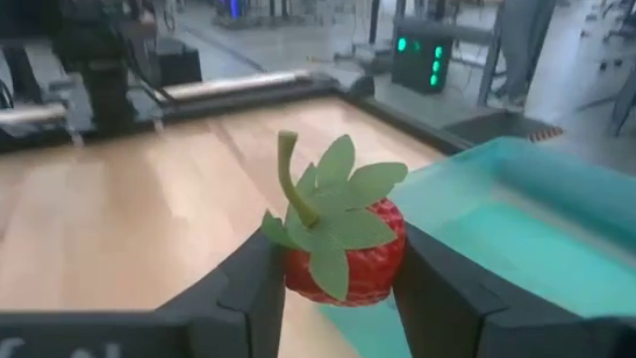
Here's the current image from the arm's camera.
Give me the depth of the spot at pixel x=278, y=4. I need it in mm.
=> I'd estimate 4794 mm.
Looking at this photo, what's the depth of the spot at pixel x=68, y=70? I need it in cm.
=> About 46.3 cm.
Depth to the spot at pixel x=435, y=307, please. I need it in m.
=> I'd say 0.074 m.
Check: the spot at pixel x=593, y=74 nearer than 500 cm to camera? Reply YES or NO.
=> YES
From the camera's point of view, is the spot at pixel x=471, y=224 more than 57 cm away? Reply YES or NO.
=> NO
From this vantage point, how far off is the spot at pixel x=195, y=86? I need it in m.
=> Close to 0.671 m.
